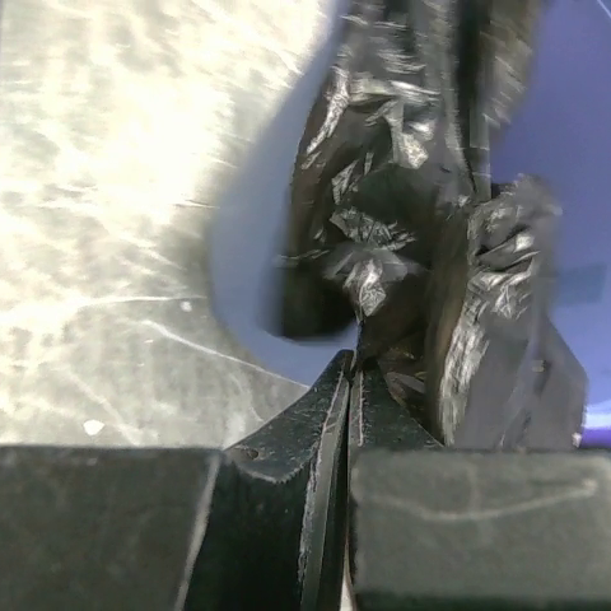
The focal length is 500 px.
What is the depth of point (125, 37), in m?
0.399
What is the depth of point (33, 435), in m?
0.324
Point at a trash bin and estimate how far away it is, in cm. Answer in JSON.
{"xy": [598, 127], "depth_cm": 31.8}
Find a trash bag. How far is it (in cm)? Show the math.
Position in the image: (406, 245)
Edge pixels: (288, 224), (555, 224)
Span in pixels = 555 - 288 = 267 px
Physical span ~ 7.8 cm
Depth = focal length * physical span / span in pixels = 500 * 7.8 / 267 = 14.6 cm
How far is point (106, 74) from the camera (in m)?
0.386
